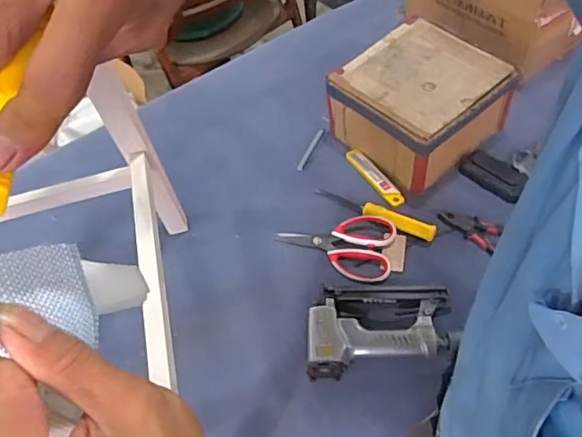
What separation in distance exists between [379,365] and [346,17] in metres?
0.81

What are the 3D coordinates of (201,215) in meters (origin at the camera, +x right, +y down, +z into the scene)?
(-0.150, -0.005, 0.884)

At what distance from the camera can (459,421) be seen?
1.492 feet

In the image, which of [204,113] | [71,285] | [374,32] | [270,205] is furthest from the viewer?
[374,32]

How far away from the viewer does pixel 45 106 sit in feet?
0.64

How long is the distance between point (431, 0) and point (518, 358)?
877 mm

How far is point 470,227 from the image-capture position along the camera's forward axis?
827 mm

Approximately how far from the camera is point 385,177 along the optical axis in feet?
2.92

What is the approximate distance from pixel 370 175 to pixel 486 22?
351mm

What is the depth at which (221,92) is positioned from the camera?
1.05 metres

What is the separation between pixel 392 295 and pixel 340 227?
0.14 metres

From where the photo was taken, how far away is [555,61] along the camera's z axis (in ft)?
3.24

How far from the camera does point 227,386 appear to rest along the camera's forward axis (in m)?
0.72

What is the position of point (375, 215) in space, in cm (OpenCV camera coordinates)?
(13.4, -0.5, 83.9)

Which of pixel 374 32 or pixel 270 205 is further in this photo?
pixel 374 32

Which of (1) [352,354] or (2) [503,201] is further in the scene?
(2) [503,201]

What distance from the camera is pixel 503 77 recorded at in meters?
0.83

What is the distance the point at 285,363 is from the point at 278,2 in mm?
1422

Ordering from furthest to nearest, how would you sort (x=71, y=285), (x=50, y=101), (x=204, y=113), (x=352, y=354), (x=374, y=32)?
(x=374, y=32) > (x=204, y=113) > (x=352, y=354) > (x=71, y=285) > (x=50, y=101)

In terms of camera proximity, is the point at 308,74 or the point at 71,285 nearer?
the point at 71,285

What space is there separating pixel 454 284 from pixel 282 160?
1.212 feet

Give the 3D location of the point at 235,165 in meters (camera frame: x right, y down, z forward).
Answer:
(-0.100, -0.095, 0.943)

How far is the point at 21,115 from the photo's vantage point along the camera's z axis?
7.55 inches
